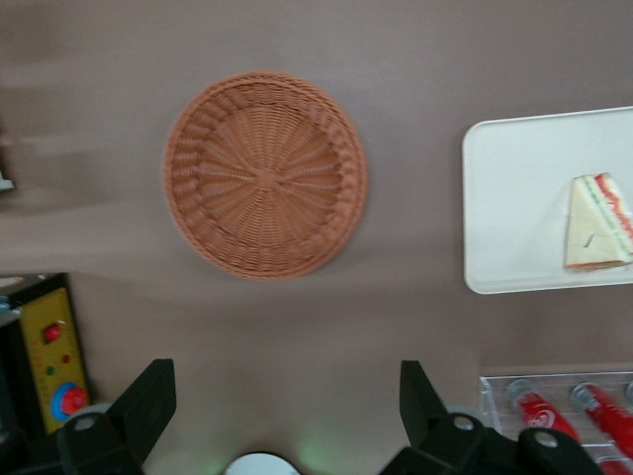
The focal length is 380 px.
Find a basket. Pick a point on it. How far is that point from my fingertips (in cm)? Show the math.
Where the fingertips would meet: pixel (290, 365), depth ~ 16.3 cm
Basket: pixel (264, 172), depth ~ 58.5 cm
Forward = object depth - fingertip depth = 58.5 - 16.3 = 42.2 cm
Right of the fingertips ~ -7.1 cm
Down from the fingertips ~ -15.9 cm
Distance = sqrt(forward**2 + right**2 + down**2) = sqrt(42.2**2 + (-7.1)**2 + (-15.9)**2) = 45.7 cm
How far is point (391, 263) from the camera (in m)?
0.618
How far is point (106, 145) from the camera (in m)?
0.601
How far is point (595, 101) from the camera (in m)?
0.548
